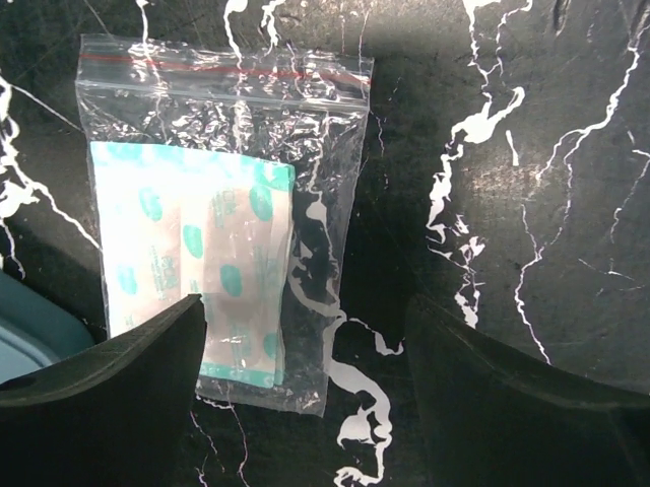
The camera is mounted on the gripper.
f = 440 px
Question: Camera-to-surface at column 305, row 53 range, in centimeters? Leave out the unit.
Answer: 13.0

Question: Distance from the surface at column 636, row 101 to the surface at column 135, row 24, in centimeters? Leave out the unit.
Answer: 14.8

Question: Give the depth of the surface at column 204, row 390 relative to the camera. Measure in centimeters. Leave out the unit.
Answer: 18.3

